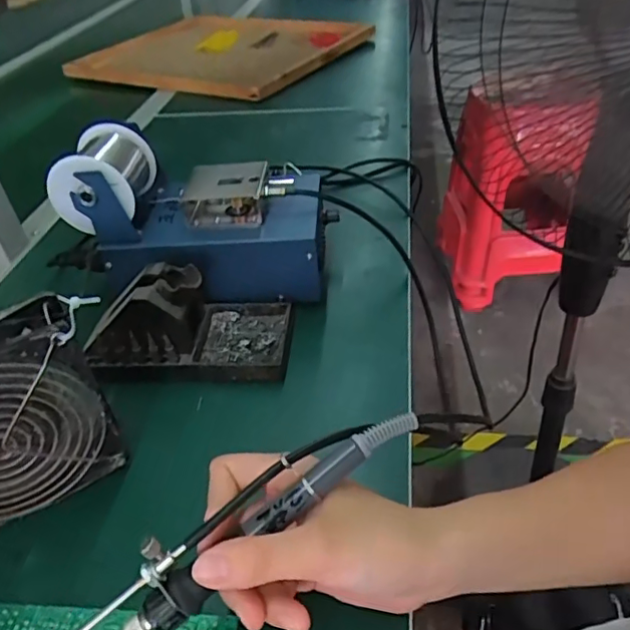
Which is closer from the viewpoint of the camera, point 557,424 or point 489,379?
point 557,424

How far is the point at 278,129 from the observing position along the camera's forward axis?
85.9 centimetres

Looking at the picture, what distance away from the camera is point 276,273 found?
0.471 metres

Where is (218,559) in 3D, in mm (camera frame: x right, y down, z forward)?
(-41, 104, 243)

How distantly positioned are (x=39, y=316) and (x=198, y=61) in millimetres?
1011

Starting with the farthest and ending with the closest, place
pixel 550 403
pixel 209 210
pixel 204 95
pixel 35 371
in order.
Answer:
pixel 204 95 > pixel 550 403 > pixel 209 210 > pixel 35 371

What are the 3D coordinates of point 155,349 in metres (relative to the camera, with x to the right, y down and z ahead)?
(-0.118, 0.026, 0.419)

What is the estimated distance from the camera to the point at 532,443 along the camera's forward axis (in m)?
1.266

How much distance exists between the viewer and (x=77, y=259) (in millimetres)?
482

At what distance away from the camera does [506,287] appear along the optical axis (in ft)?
5.088

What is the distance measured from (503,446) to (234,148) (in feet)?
2.827

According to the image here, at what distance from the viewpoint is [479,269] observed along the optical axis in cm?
158.0

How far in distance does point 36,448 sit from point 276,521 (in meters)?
0.162

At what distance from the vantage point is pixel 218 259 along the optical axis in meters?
0.461

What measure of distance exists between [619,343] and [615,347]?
19 millimetres

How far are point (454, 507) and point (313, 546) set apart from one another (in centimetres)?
8.7

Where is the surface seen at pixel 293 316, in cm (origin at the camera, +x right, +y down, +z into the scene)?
(-1.8, 0.1, 48.2)

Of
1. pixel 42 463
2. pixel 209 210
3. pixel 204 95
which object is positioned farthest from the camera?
pixel 204 95

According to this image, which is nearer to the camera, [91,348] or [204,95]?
[91,348]

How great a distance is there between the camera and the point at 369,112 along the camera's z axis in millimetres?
863

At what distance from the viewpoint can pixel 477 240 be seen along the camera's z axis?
5.205 feet

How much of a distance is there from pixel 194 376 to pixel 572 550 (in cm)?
26.7

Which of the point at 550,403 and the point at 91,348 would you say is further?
the point at 550,403
